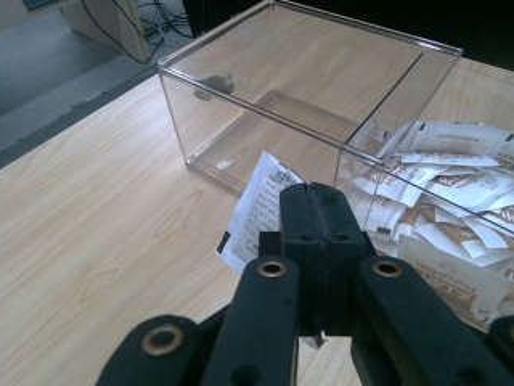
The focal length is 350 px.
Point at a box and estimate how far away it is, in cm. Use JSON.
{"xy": [302, 84], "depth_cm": 39.0}
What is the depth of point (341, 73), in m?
0.348
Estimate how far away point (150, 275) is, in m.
0.270
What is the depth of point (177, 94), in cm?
27.0
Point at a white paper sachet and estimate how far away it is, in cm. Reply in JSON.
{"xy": [254, 217], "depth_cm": 13.8}
